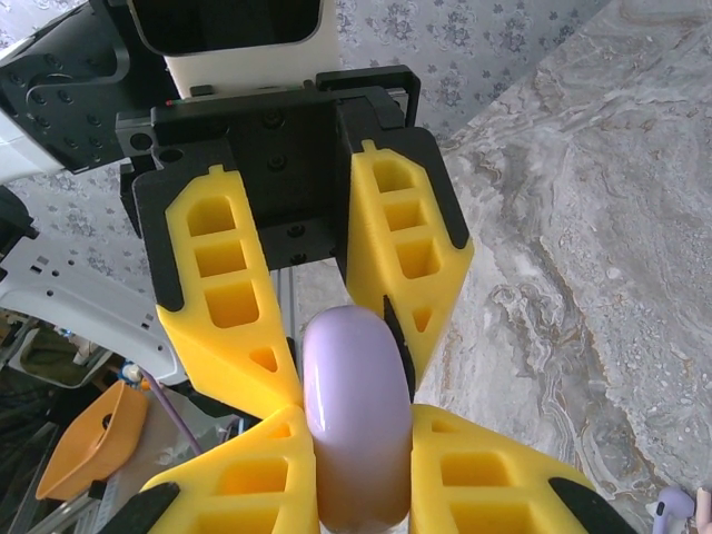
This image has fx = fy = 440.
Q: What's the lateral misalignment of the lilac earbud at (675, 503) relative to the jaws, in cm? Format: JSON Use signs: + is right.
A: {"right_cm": 18.2}
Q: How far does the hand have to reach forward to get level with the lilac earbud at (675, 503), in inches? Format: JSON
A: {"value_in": 3.8}
